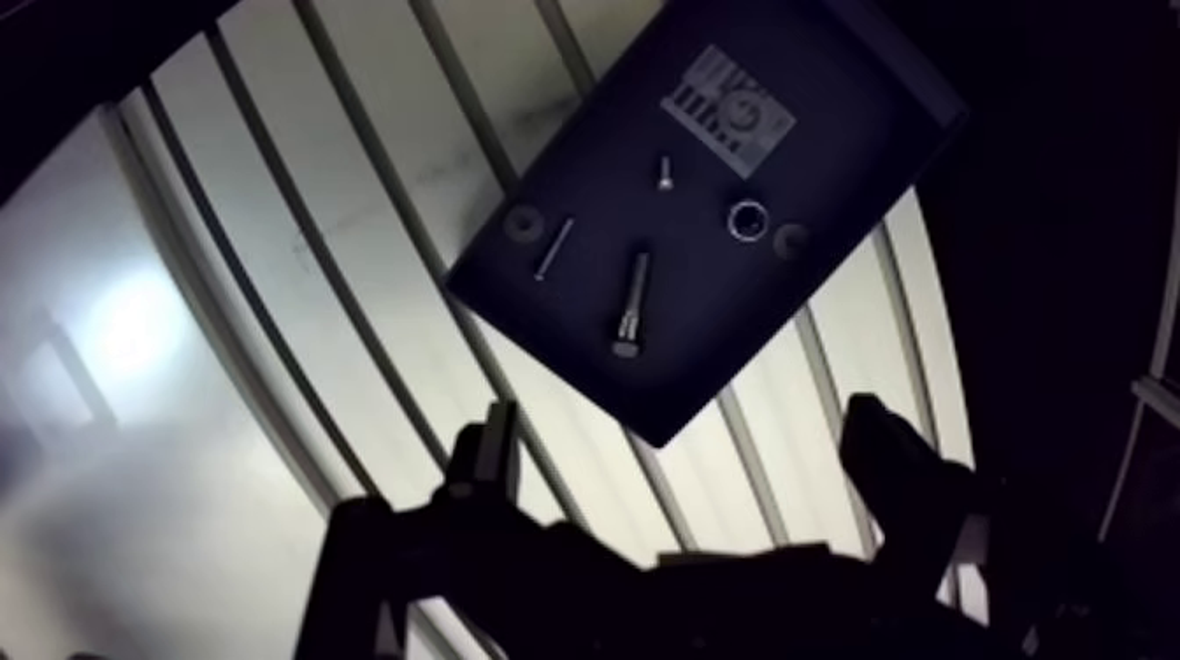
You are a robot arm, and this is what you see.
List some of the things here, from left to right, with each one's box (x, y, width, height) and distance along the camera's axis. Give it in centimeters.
1. dark blue tray: [450, 0, 516, 446]; 27.7 cm
2. gray washer: [502, 204, 44, 40]; 29.8 cm
3. metal bolt: [613, 251, 37, 107]; 29.7 cm
4. gray washer: [773, 223, 36, 39]; 29.1 cm

